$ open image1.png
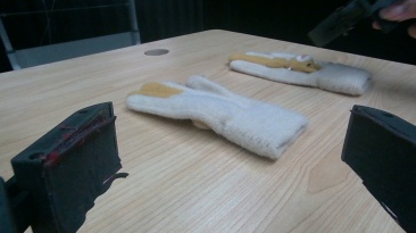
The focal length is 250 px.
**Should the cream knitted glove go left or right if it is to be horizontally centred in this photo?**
left

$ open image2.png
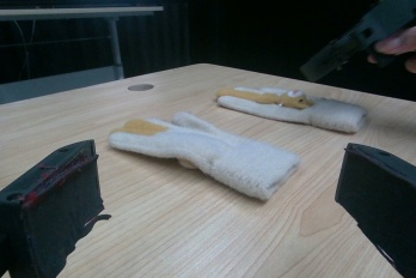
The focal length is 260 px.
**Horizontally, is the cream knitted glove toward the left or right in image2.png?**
right

